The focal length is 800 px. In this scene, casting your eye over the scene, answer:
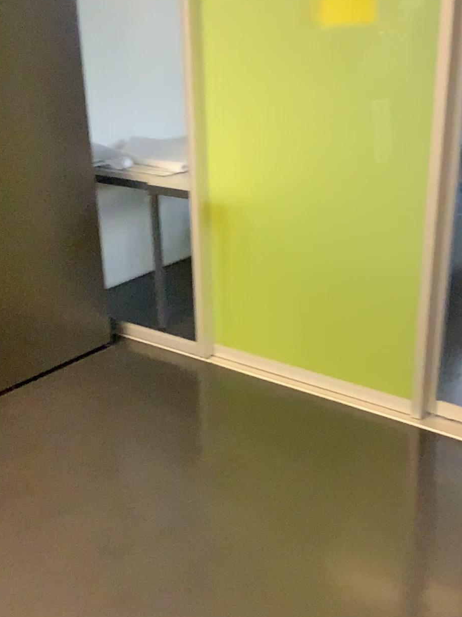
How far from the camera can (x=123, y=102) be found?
4.44 m

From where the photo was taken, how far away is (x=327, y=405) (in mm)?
3096

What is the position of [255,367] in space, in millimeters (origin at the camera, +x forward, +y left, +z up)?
(3386, -106, -250)

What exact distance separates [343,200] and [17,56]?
1.33 m

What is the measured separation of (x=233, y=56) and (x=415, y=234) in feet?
3.17

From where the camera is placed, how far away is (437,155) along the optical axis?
8.63 ft

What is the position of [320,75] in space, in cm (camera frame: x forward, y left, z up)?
(282, -31, 81)

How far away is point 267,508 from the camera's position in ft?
8.16

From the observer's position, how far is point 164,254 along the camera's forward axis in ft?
12.5

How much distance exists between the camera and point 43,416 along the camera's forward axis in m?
3.09

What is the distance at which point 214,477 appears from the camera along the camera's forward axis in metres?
2.66

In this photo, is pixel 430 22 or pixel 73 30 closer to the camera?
pixel 430 22

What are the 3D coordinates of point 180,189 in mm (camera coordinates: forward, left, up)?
(3539, 222, 520)

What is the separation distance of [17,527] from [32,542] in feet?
0.33

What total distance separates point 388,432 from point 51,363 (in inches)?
58.5

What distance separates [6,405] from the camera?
3.19 m

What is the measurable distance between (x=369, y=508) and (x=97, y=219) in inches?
74.9

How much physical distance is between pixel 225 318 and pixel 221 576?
1423mm

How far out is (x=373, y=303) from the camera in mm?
2961
